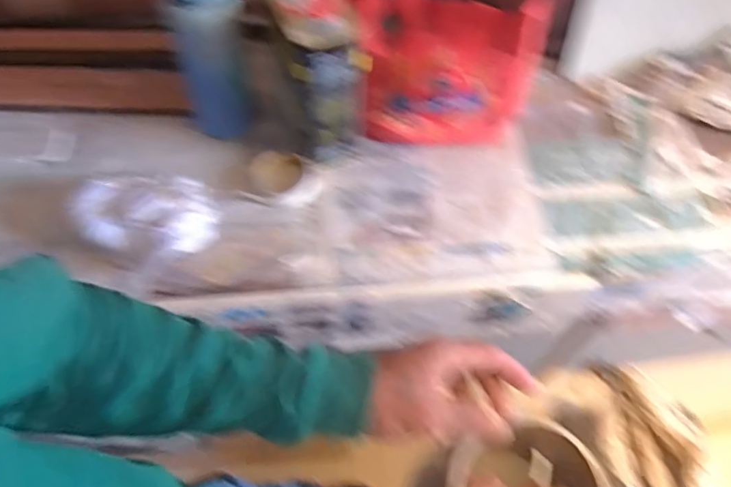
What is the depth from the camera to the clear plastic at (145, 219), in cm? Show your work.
Edges: (70, 215), (221, 215)
Actual size parallel to the image plane ~ 21.0 cm
Apparent size = 221 - 70 = 151 px
Focal length ~ 530 px
Distance from the camera = focal length * actual size / apparent size = 530 * 21.0 / 151 = 73.7 cm
